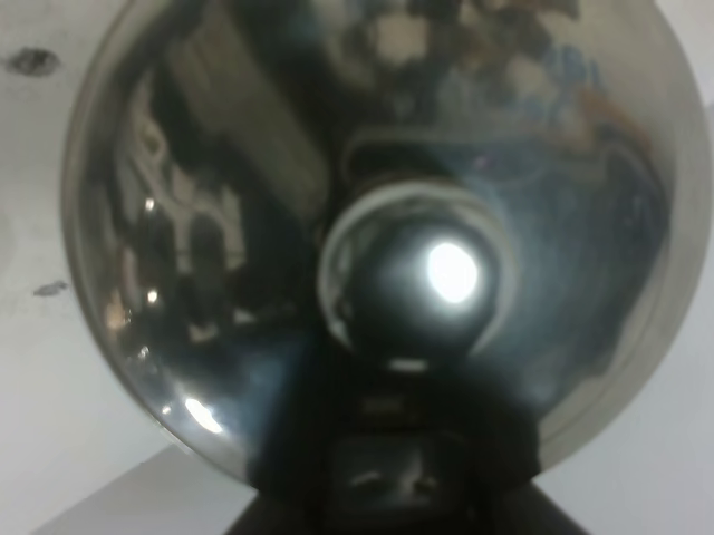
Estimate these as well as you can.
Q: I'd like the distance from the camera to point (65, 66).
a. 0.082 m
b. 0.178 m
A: b
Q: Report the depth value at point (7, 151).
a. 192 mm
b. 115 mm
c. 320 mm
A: a
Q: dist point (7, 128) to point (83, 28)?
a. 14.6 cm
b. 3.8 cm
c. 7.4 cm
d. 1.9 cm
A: b
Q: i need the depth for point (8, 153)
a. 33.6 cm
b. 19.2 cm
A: b
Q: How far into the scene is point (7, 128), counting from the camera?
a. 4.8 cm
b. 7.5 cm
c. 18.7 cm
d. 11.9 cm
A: c
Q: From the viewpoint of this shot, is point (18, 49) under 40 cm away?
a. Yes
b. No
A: a
